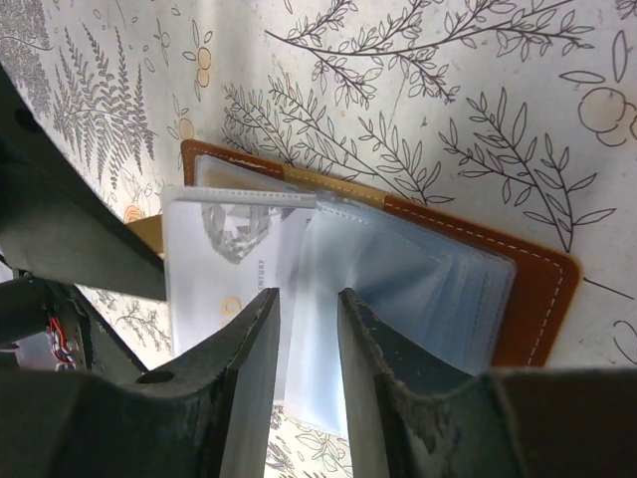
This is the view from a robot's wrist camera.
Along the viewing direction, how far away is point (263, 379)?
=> 0.103 metres
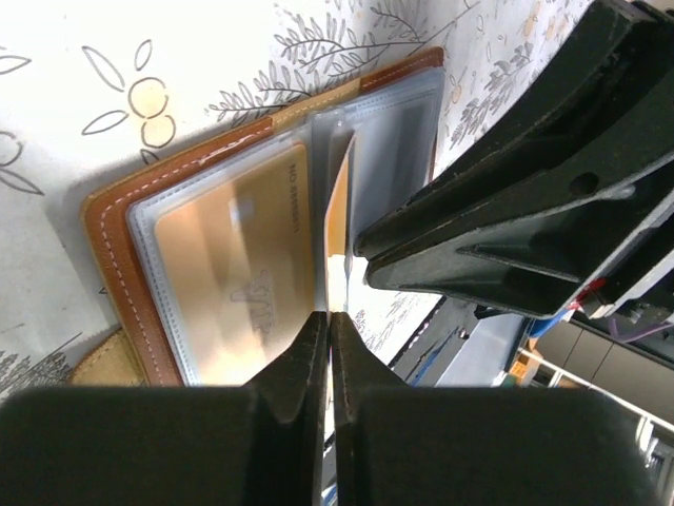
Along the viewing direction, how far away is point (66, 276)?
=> 0.103 metres
